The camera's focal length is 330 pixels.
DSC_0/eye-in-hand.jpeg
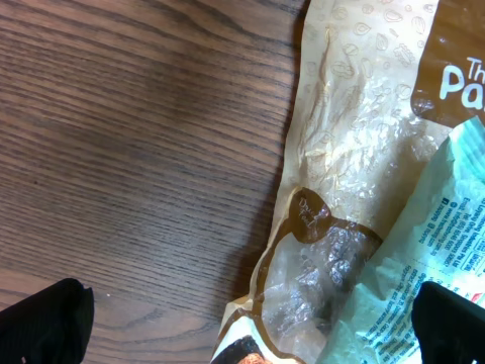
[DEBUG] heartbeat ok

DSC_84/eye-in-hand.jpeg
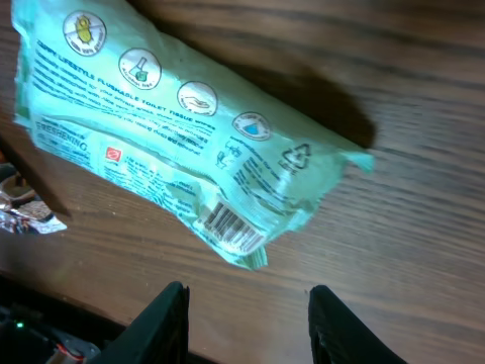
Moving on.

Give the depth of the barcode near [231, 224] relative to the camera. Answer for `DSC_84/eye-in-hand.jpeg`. about 0.13 meters
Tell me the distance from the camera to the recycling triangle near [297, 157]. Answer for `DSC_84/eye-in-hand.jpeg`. about 0.10 meters
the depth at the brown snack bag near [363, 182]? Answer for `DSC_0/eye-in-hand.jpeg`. about 0.12 meters
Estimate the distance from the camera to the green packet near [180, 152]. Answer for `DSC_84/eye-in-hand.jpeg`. about 0.11 meters
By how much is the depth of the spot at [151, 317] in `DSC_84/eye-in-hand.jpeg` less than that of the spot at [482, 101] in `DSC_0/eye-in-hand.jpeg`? 0.04 meters
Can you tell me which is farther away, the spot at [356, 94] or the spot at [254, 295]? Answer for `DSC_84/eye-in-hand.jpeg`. the spot at [254, 295]
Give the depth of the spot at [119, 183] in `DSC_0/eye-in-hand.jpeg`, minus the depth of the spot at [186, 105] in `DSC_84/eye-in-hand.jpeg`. 0.06 meters
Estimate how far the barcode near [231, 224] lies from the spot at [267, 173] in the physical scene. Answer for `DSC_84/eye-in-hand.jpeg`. about 0.03 meters
